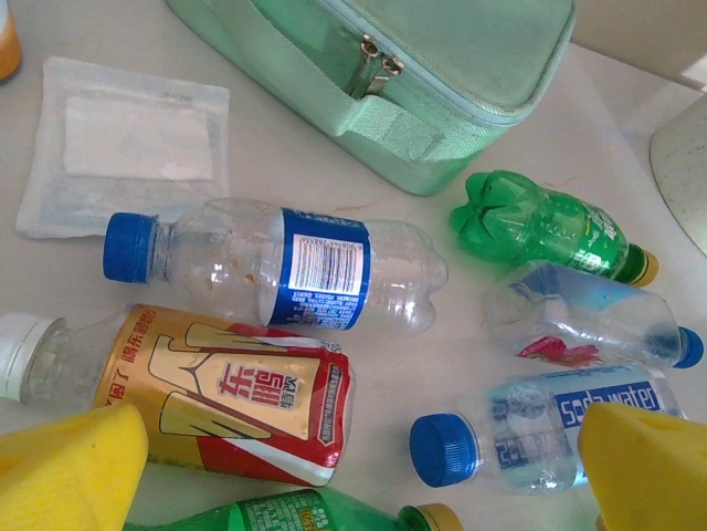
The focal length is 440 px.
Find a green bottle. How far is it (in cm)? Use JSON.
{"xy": [514, 221], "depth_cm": 27.0}
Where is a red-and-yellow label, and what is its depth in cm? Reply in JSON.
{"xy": [234, 398], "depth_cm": 15.6}
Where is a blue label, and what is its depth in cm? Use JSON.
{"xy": [325, 276], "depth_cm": 19.3}
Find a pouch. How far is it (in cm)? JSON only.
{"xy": [413, 85], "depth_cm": 24.0}
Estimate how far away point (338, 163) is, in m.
0.297
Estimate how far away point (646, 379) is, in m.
0.246
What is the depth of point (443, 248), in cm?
30.2
